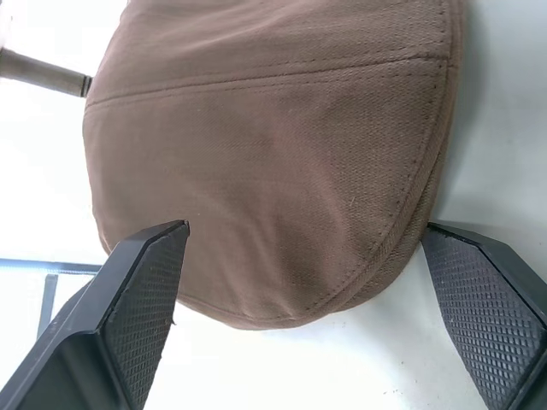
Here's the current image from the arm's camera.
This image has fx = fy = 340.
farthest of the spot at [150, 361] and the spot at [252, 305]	spot at [252, 305]
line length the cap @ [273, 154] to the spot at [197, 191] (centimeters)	3.8
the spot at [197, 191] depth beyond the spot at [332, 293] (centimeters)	3.3
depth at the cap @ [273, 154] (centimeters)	10.8
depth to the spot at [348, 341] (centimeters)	11.8
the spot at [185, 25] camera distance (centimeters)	15.0
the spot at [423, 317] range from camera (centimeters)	9.9
